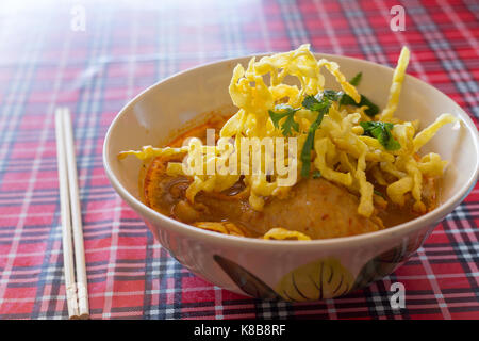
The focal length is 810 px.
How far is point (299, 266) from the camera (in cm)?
34.4
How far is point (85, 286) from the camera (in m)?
0.40
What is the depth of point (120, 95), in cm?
56.3
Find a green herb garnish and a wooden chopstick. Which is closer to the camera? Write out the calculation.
Green herb garnish: at (315, 125), depth ≈ 37.9 cm
Wooden chopstick: at (70, 218), depth ≈ 44.0 cm
Comparison: 37.9 < 44.0
Answer: green herb garnish
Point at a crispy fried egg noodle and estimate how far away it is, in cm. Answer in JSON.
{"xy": [330, 137], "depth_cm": 38.3}
